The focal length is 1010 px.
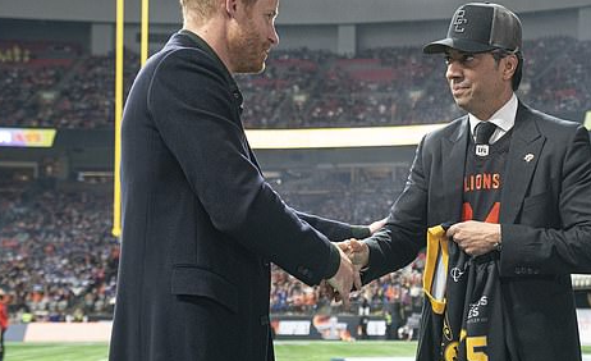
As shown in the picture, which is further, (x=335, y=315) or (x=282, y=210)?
(x=335, y=315)

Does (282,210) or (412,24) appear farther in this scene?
(412,24)

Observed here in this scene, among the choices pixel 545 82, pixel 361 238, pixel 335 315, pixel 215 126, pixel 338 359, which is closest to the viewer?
pixel 215 126

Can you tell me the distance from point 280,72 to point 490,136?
150 feet

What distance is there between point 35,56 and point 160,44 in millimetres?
6315

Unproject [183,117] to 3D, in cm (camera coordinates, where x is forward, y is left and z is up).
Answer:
(313, 35, 20)

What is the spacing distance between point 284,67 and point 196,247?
153ft

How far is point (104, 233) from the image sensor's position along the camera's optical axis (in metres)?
44.0

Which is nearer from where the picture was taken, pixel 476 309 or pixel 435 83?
pixel 476 309

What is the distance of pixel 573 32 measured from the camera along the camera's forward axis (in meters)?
45.5

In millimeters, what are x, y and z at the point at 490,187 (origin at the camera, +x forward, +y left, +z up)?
(3573, -696, -25)

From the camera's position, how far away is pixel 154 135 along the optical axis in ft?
10.5

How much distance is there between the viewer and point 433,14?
47321 mm

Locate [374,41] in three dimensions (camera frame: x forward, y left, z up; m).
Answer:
(50.01, -3.92, 6.92)

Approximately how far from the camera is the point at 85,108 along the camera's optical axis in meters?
45.9

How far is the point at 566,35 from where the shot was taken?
4560cm

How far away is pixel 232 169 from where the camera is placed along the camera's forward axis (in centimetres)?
310

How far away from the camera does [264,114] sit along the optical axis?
45926mm

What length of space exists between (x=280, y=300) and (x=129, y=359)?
3281 centimetres

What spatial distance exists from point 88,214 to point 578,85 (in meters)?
22.3

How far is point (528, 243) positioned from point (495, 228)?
0.12 meters

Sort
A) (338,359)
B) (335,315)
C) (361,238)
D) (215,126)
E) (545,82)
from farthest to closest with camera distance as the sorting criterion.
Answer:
(545,82) > (335,315) > (338,359) > (361,238) > (215,126)

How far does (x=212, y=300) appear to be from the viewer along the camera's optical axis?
10.3ft
